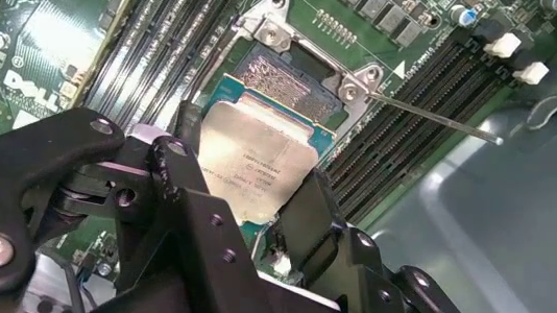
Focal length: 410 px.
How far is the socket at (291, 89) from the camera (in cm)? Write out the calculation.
Real span ~ 5.1 cm
Edge pixels: (244, 58), (331, 116)
Span in the image = sqrt((331 - 244)**2 + (116 - 58)**2) = 105 px
Distance from the camera = focal length * real span / span in the image = 410 * 5.1 / 105 = 19.9 cm
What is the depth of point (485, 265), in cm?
17.5
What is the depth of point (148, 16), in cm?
18.0
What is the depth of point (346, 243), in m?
0.116
